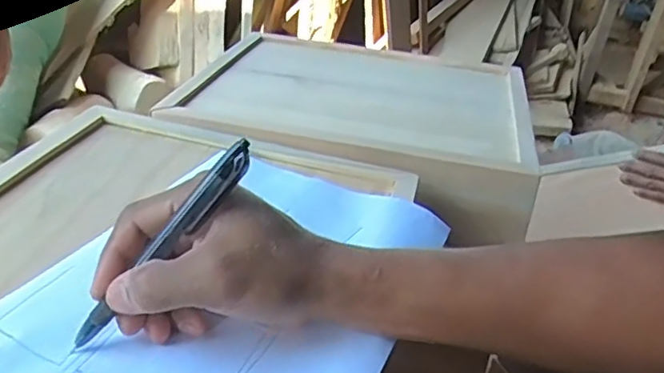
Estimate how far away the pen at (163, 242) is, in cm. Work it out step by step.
Edge pixels: (249, 146), (74, 348)
True size across the view: about 13.6 cm
Size in pixels = sqrt((249 - 74)^2 + (348 - 146)^2) = 267 px
Focal length: about 620 px
Depth = focal length * true size / size in pixels = 620 * 13.6 / 267 = 31.6 cm
